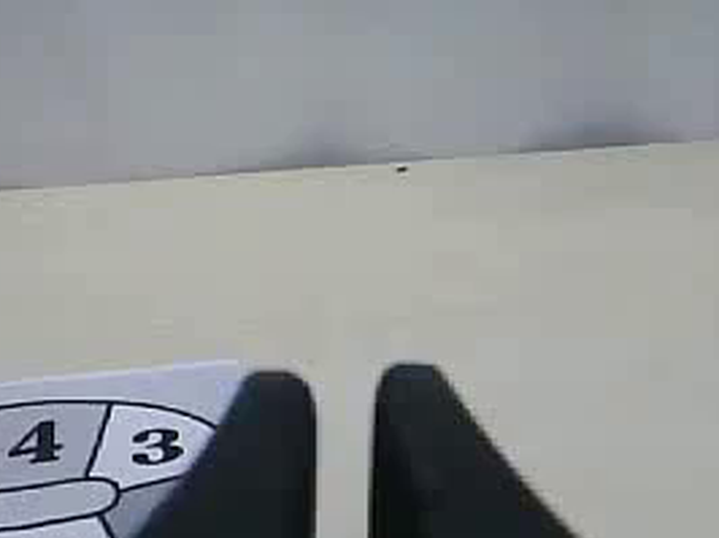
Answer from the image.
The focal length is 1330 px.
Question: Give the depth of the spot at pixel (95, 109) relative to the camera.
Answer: Roughly 70.4 cm from the viewpoint.

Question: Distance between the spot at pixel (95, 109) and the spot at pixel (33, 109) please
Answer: Around 3.3 cm, point to point.

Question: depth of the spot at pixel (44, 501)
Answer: Approximately 47.8 cm.

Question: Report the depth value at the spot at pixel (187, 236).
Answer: That's 66.4 cm.

